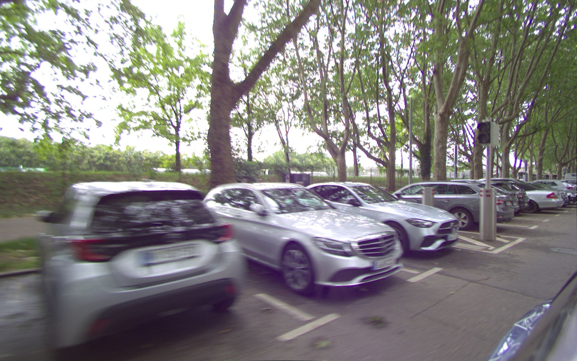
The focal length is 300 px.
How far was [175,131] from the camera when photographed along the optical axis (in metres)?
26.7

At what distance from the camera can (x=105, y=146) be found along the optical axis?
24.3m

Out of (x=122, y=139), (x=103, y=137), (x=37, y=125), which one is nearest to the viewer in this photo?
(x=37, y=125)

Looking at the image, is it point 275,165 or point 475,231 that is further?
point 275,165

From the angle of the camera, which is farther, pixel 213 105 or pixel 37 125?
pixel 37 125

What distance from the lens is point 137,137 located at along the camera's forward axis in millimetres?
28422

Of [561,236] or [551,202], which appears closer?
[561,236]

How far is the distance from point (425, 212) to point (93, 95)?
528 inches

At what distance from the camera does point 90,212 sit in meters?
2.61

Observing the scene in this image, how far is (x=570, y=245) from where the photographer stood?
6.72 m

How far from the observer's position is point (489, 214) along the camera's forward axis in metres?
8.70

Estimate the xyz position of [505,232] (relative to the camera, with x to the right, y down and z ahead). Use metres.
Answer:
(6.15, 1.50, 8.33)

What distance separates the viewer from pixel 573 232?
326 inches

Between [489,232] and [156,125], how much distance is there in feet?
72.9

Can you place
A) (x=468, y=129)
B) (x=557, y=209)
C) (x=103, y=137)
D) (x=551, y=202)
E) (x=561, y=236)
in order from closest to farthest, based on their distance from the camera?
(x=561, y=236)
(x=551, y=202)
(x=557, y=209)
(x=103, y=137)
(x=468, y=129)

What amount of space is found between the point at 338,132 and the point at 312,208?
146 ft

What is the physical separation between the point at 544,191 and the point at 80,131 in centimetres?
2842

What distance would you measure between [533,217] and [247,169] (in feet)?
43.7

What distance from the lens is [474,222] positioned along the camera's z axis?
8.95 meters

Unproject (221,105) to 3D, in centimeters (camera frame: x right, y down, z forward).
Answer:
(-170, -184, 801)

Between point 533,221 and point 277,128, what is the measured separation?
24.5 m

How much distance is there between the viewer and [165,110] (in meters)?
31.5

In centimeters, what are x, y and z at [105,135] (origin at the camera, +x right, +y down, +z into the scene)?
(-1453, -324, 2427)
